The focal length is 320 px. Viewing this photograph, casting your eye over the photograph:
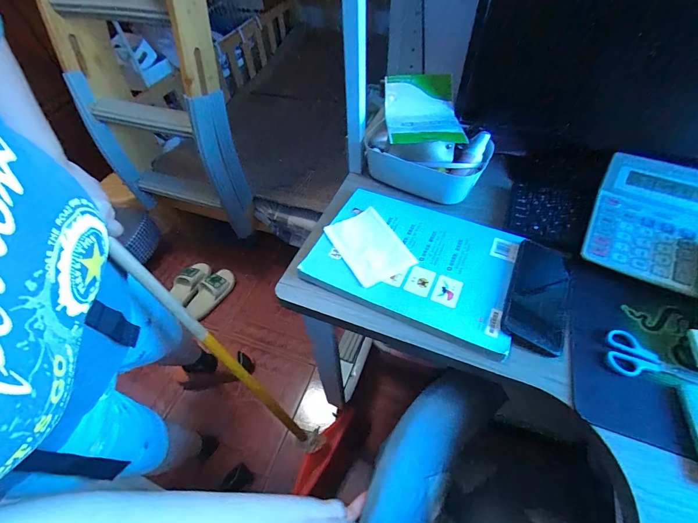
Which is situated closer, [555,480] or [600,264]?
[600,264]

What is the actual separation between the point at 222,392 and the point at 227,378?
0.156ft

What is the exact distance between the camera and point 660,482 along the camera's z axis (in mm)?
317

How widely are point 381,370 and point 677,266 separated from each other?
79.8cm

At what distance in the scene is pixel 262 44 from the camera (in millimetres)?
1699

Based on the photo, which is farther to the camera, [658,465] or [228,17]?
[228,17]

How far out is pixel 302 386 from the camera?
1066 mm

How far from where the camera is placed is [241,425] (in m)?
1.057

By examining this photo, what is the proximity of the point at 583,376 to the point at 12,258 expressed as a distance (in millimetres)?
532

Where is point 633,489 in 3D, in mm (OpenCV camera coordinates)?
(277, 223, 317)

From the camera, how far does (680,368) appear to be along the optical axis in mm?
376

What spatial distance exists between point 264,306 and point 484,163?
986 millimetres

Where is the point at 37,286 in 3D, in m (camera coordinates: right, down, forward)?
(-0.214, 0.017, 0.223)

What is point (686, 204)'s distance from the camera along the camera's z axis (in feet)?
1.576

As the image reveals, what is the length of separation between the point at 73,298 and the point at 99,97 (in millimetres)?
1047

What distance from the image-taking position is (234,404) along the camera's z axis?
1.083 metres

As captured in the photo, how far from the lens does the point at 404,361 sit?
3.412ft

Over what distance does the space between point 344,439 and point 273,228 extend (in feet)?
2.522

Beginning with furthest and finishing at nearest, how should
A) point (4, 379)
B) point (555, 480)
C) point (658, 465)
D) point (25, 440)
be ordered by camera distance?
point (555, 480)
point (658, 465)
point (25, 440)
point (4, 379)

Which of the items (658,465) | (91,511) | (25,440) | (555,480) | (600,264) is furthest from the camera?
(555,480)

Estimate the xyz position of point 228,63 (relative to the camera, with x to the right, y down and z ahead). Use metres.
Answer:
(-0.574, -0.942, 1.544)

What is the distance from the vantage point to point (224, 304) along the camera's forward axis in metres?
1.279

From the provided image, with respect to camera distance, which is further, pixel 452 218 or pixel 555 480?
pixel 555 480
